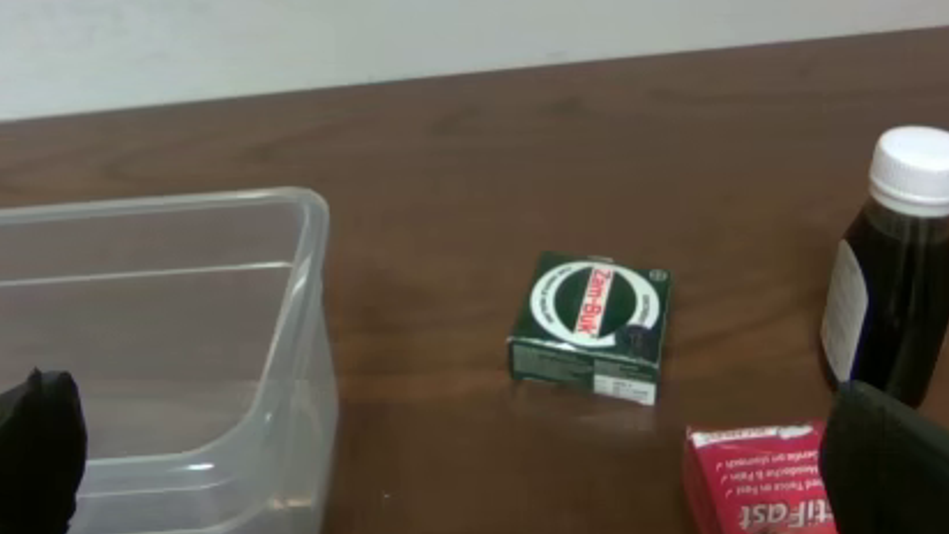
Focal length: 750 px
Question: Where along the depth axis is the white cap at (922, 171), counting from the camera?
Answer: 24.7 centimeters

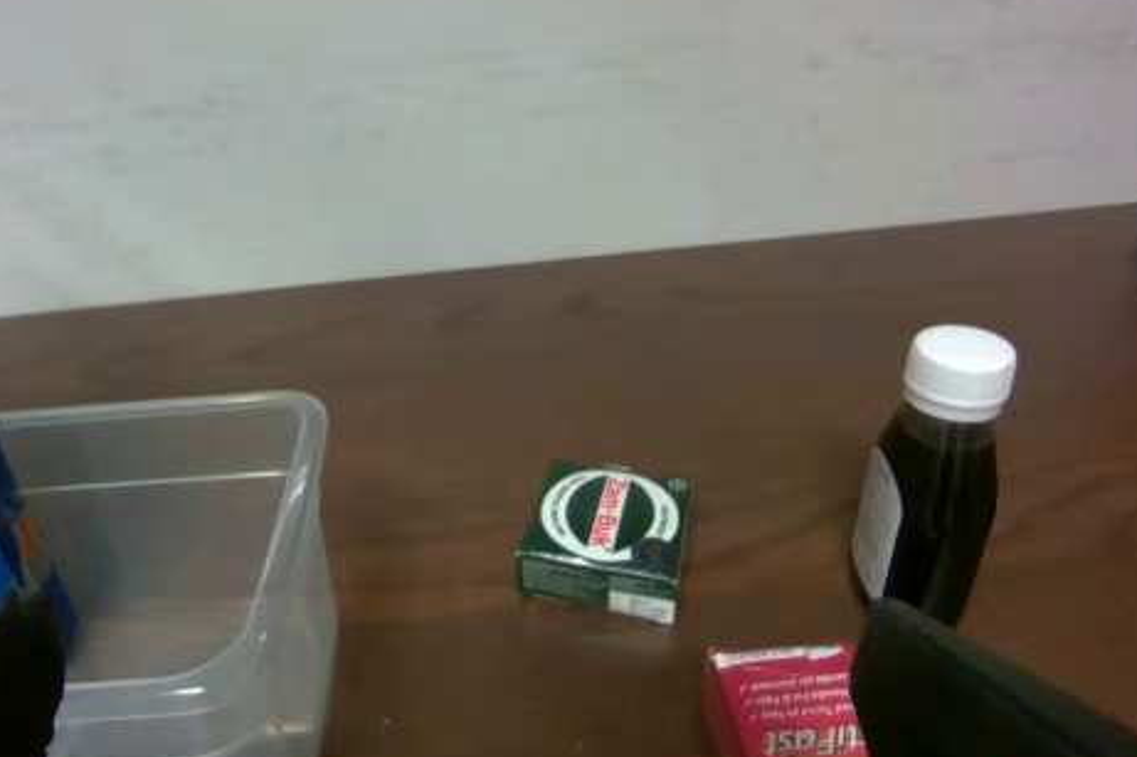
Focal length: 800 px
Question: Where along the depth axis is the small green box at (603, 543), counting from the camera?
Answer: 31.5 centimeters

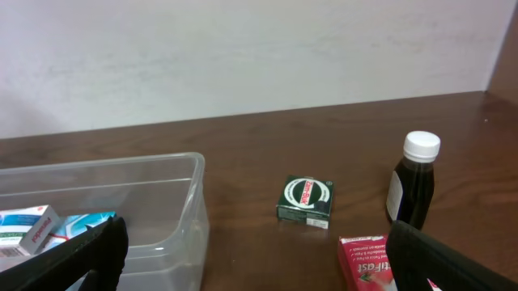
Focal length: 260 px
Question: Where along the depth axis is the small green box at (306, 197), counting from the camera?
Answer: 32.0 centimeters

